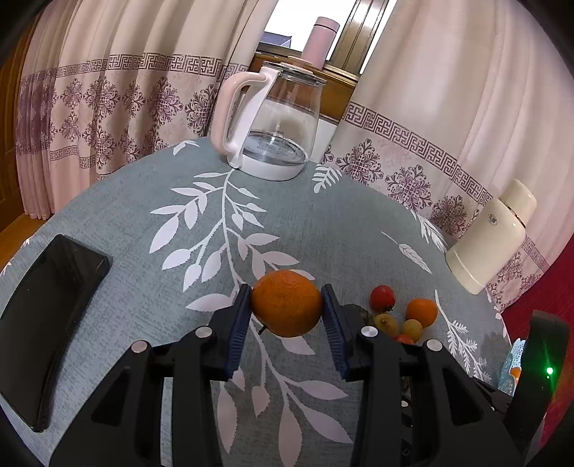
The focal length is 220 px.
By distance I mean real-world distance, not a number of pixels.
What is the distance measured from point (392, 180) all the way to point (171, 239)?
53.1 centimetres

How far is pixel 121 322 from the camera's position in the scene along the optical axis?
4.62 inches

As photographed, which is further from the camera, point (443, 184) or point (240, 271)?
point (443, 184)

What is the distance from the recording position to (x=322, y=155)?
0.508m

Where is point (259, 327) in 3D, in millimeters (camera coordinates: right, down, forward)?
(-20, 72, 162)

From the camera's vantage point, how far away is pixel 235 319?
0.088m

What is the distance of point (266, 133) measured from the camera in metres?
0.329

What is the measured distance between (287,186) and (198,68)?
1.284ft

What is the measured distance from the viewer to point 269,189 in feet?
1.074

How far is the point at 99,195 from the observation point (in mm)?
183

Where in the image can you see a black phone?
(47, 305)

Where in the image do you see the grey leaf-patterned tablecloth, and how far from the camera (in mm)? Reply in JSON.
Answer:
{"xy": [179, 272], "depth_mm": 170}

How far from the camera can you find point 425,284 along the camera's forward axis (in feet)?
0.903

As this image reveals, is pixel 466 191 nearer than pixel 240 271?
No

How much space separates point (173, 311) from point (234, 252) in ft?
0.282

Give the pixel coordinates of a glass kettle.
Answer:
(276, 125)

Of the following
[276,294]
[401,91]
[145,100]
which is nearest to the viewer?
[276,294]

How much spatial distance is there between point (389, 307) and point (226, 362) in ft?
0.630

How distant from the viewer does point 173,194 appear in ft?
0.770

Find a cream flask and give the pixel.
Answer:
(492, 236)

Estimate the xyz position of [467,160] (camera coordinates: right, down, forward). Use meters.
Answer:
(0.517, -0.210, 0.435)
